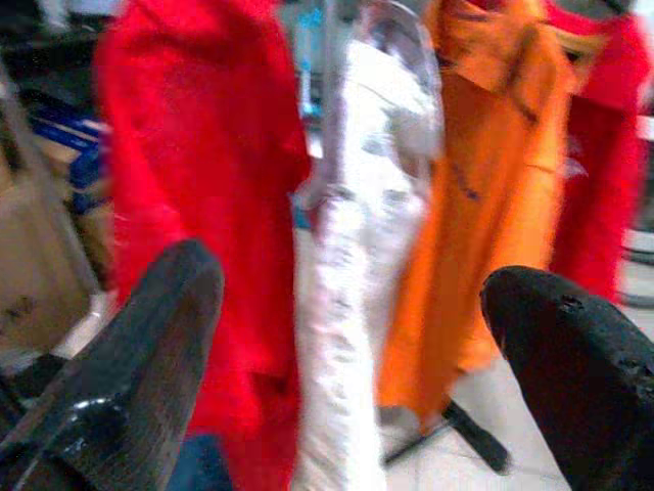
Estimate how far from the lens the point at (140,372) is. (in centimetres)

It's roughly 6.0cm from the lens.

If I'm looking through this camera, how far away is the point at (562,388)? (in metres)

Approximately 0.075m.

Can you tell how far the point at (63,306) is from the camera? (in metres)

It's about 0.972m away.

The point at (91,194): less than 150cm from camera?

yes

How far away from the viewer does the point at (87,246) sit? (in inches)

39.9in, roughly.

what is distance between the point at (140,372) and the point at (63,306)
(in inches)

Roughly 43.1in in a straight line.

